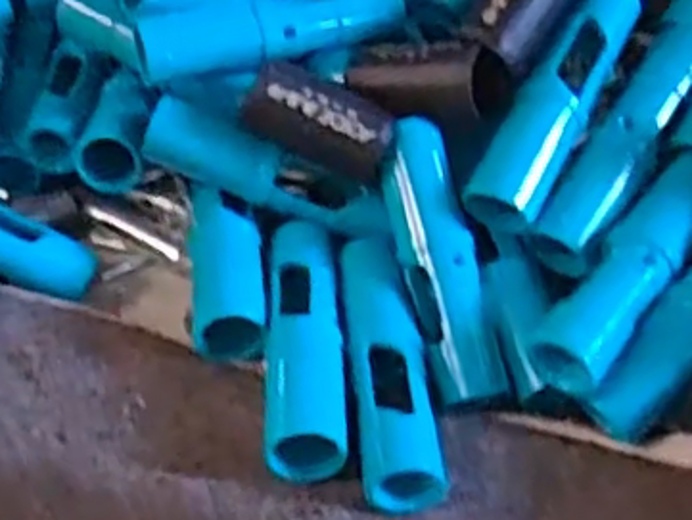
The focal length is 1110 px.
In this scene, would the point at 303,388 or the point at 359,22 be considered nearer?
the point at 303,388

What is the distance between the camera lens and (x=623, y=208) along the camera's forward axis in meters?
0.455

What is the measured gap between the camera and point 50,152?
20.25 inches

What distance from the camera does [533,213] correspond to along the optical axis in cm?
45.2

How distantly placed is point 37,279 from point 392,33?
0.195 meters

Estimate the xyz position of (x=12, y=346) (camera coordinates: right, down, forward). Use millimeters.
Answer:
(-143, 37, 469)

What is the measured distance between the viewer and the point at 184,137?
475 millimetres

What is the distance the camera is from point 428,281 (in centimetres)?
45.4

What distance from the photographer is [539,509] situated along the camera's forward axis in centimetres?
41.2

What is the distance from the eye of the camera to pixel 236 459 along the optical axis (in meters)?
0.427

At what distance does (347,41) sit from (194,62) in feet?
0.226

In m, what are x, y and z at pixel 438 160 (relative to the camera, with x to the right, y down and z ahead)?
(0.038, -0.042, 0.467)

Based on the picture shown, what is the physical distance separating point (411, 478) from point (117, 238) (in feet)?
0.712

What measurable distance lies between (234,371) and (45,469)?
87 mm

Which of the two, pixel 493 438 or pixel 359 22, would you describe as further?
pixel 359 22

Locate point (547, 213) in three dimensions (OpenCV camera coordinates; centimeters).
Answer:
(8.2, -1.9, 45.6)

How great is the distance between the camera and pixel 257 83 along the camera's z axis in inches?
18.13

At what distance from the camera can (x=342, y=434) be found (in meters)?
0.408

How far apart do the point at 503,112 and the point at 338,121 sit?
0.229 feet

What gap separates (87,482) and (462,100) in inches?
8.44
